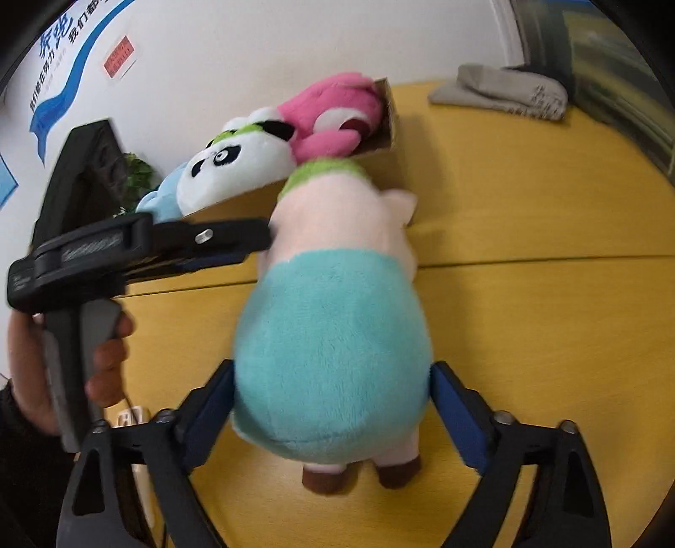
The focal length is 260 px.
<question>Could you tell me how far apart the point at (184, 114) and the point at (276, 307) really are in inches?</question>
<answer>47.0 inches.</answer>
<question>Under 4 inches from the camera, the point at (237, 175)?</question>
<answer>Nope.</answer>
<question>Which sits closer to the camera, the point at (276, 307) or the point at (238, 207), in this frame?</question>
<answer>The point at (276, 307).</answer>
<question>What's the spatial distance between the point at (334, 282) and the point at (237, 175) in inches?</question>
<answer>8.6 inches.</answer>
